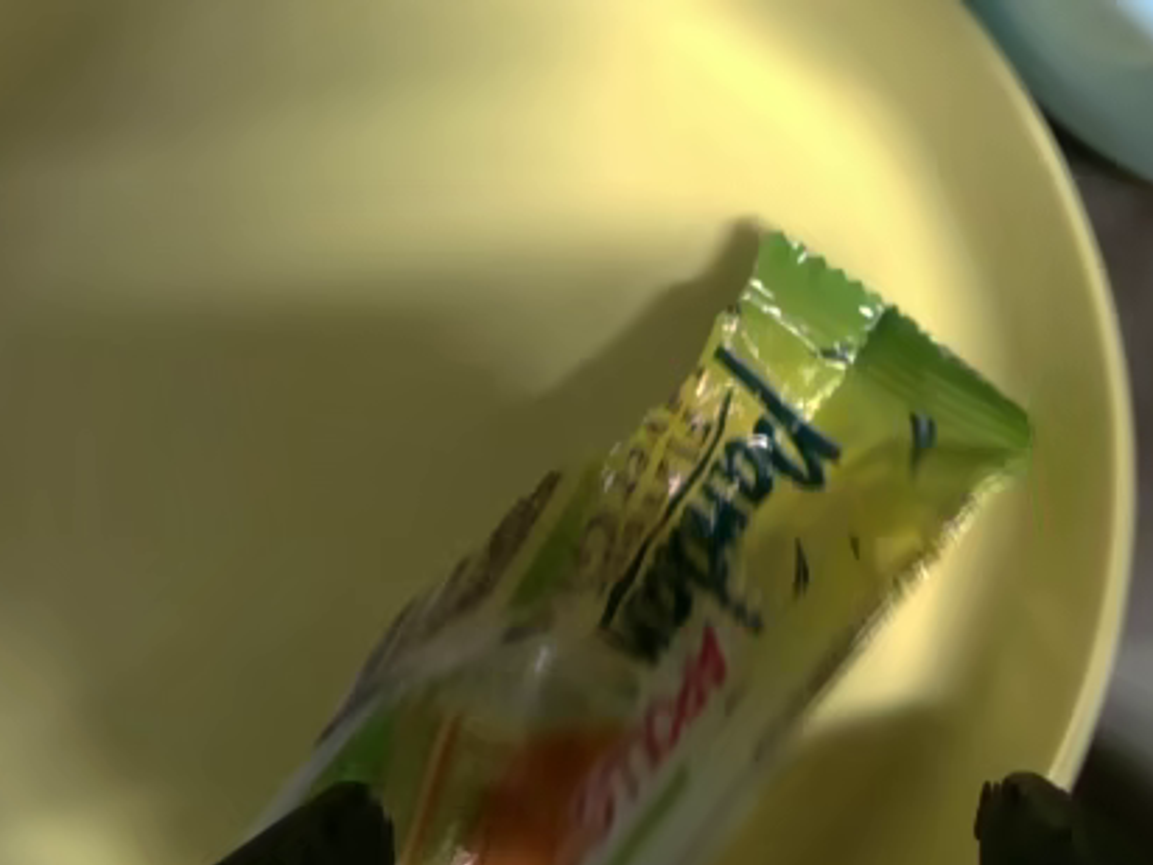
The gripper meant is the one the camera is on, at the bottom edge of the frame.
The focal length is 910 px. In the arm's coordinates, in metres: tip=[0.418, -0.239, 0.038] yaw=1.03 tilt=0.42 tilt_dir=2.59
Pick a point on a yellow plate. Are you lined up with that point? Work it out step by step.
Yellow plate: pixel (236, 261)
Going straight down, the gripper lands at: (667, 753)
Gap right in the image ≈ -0.062 m
Gap up in the image ≈ 0.067 m
Image right, in the arm's axes = (cos(yaw), sin(yaw)) = (cos(1.03), sin(1.03)) = (0.515, 0.857)
Image up, in the arm's axes = (-sin(yaw), cos(yaw)) = (-0.857, 0.515)
Move = gap right · image right + gap up · image up = -0.062 · (0.515, 0.857) + 0.067 · (-0.857, 0.515) = (-0.089, -0.019) m
Goal = tip + move = (0.418, -0.239) + (-0.089, -0.019) = (0.329, -0.258) m
Length of the move = √((-0.089)² + (-0.019)²) = 0.091 m
Lined up (within 0.02 m)? 0.091 ≥ 0.02, so no
